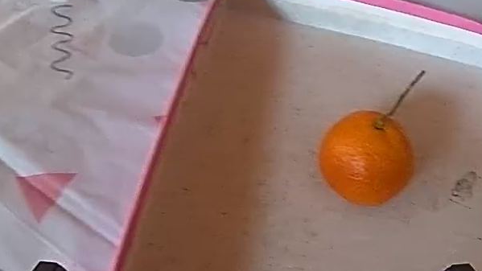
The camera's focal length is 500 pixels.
### In a top-bottom mirrored copy of this photo, which side shows the large round orange at 366,153, left or right?
right

### Is the large round orange at 366,153 more or less of a hazard to an arm working on the right side of the view than to one on the left?
more

